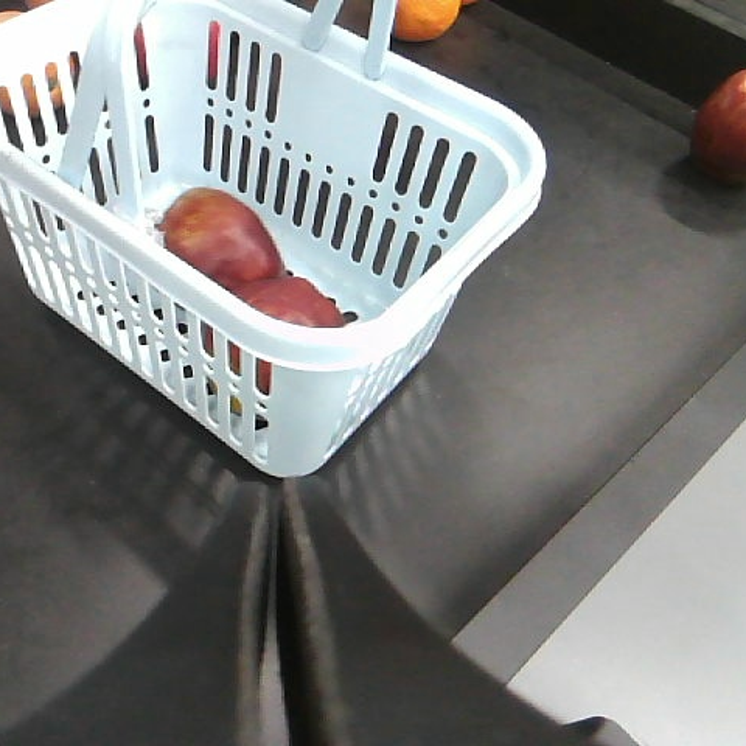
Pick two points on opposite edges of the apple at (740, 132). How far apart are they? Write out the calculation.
True size ≈ 8.1 cm
Opposite edges: (740, 70), (740, 184)
Size in the image = 184 - 70 = 114 px
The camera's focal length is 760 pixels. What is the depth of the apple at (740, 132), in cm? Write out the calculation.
Distance = focal length × true size / size in the image = 760 × 8.1 / 114 = 54.0 cm
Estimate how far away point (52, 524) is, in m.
0.384
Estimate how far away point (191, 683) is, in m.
0.066
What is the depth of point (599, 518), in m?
0.370
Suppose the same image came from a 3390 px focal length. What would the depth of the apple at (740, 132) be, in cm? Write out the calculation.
Distance = focal length × true size / size in the image = 3390 × 8.1 / 114 = 240.9 cm
